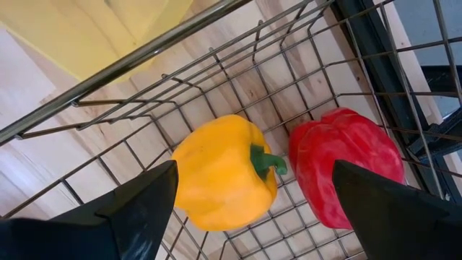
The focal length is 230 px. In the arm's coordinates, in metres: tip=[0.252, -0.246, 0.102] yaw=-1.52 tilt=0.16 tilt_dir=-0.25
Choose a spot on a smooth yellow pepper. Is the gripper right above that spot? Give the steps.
Smooth yellow pepper: pixel (219, 170)
Going straight down, the gripper lands at: (249, 151)
Offset right in the image: about -0.017 m
Offset up in the image: about -0.009 m
Image right, in the arm's axes = (cos(yaw), sin(yaw)) = (cos(-1.52), sin(-1.52)) = (0.051, -0.999)
Image up, in the arm's axes = (-sin(yaw), cos(yaw)) = (0.999, 0.051)
Move = offset right * image right + offset up * image up = -0.017 * (0.051, -0.999) + (-0.009) * (0.999, 0.051) = (-0.010, 0.017) m
New position = tip + move = (0.252, -0.246) + (-0.010, 0.017) = (0.242, -0.229) m
Length of the move = sqrt((-0.010)^2 + 0.017^2) = 0.01972 m
Lined up (within 0.02 m)? 0.01972 < 0.02, so yes
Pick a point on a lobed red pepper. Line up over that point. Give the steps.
Lobed red pepper: pixel (343, 137)
Going straight down, the gripper lands at: (249, 151)
Offset right in the image: about 0.063 m
Offset up in the image: about 0.006 m
Image right, in the arm's axes = (cos(yaw), sin(yaw)) = (cos(-1.52), sin(-1.52)) = (0.051, -0.999)
Image up, in the arm's axes = (-sin(yaw), cos(yaw)) = (0.999, 0.051)
Move = offset right * image right + offset up * image up = 0.063 * (0.051, -0.999) + 0.006 * (0.999, 0.051) = (0.009, -0.063) m
New position = tip + move = (0.252, -0.246) + (0.009, -0.063) = (0.261, -0.309) m
Length of the move = sqrt(0.009^2 + (-0.063)^2) = 0.064 m
Lined up before moving (within 0.02 m)? 0.064 >= 0.02, so no
